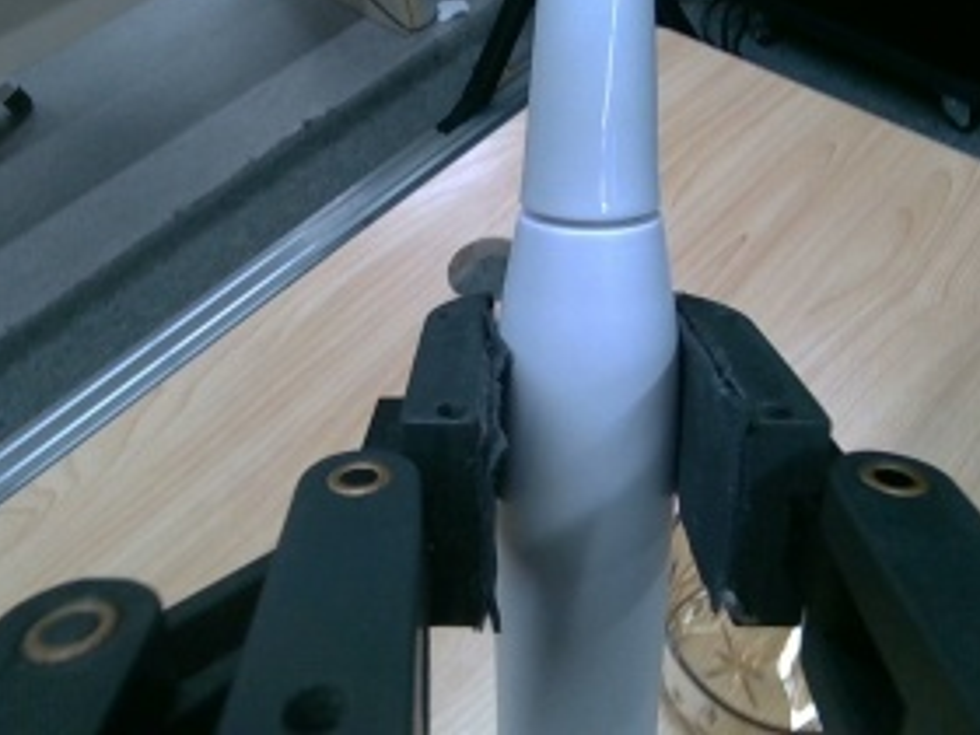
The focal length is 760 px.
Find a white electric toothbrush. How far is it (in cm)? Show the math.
Location: (589, 288)
Edges: (502, 314), (673, 316)
Size in the image = √((673 - 502)² + (316 - 314)²) = 171 px
Actual size ≈ 2.1 cm
Distance from the camera = focal length × actual size / size in the image = 760 × 2.1 / 171 = 9.3 cm
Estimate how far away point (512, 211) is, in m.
0.470
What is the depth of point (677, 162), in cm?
48.0
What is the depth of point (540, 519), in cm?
9.7
